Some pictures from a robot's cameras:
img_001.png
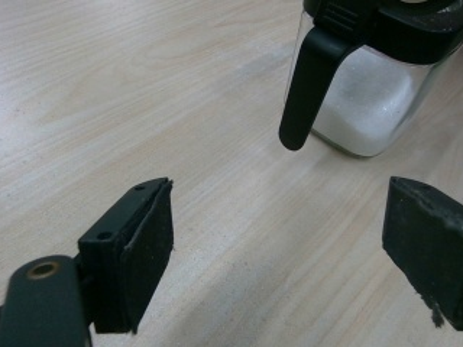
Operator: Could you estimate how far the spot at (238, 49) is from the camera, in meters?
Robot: about 0.249m
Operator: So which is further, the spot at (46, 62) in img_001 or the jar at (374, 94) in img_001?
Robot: the spot at (46, 62) in img_001
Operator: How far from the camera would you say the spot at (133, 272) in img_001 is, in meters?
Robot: about 0.072m
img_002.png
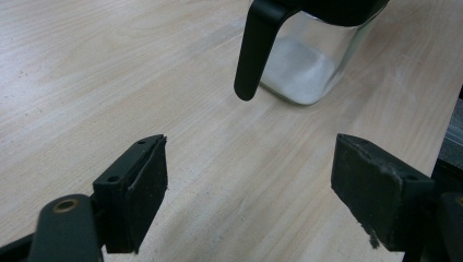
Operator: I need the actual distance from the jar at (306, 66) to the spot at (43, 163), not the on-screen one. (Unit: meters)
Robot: about 0.167m
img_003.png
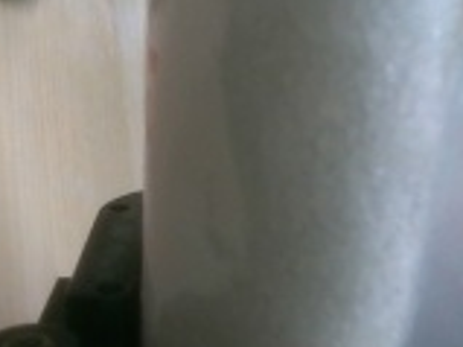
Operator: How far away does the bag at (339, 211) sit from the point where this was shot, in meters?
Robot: about 0.058m
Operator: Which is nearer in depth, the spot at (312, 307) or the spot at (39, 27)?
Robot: the spot at (312, 307)
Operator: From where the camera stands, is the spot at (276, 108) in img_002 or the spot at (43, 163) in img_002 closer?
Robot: the spot at (43, 163) in img_002
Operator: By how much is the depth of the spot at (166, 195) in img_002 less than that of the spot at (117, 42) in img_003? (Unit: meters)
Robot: 0.113m
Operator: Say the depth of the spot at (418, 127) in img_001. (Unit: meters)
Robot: about 0.203m
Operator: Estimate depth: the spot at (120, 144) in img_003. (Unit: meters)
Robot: about 0.230m
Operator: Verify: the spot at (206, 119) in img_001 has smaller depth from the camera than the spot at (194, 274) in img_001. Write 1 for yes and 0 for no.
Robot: 0
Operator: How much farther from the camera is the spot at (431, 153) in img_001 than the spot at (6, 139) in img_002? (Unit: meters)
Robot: 0.049m
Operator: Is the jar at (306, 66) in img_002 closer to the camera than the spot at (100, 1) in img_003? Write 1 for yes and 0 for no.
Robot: 1
